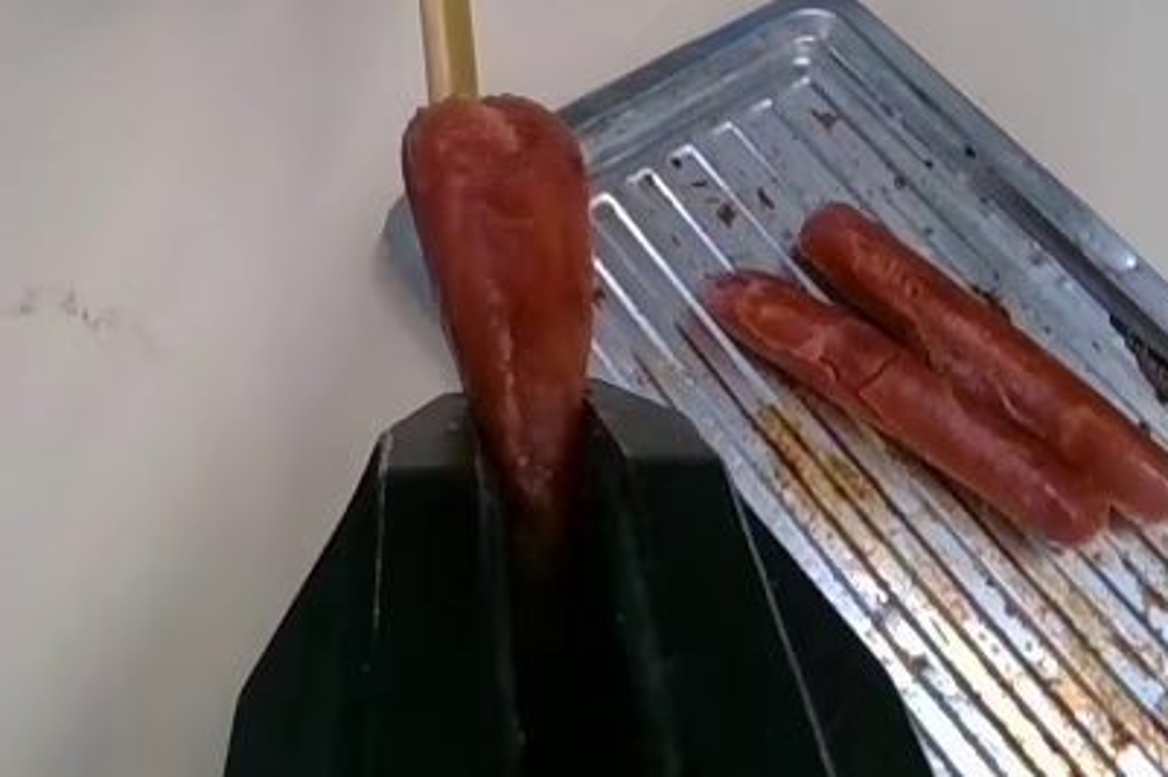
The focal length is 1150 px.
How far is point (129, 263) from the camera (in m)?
0.269
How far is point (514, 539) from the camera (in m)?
0.084
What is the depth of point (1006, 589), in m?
0.229
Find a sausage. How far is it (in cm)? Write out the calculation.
Position in the image: (936, 318)
Edge pixels: (970, 397), (1020, 333)
Apparent size = sqrt((1020 - 970)^2 + (397 - 333)^2) = 81 px
True size: about 1.7 cm
Depth = focal length * true size / apparent size = 1150 * 1.7 / 81 = 24.1 cm
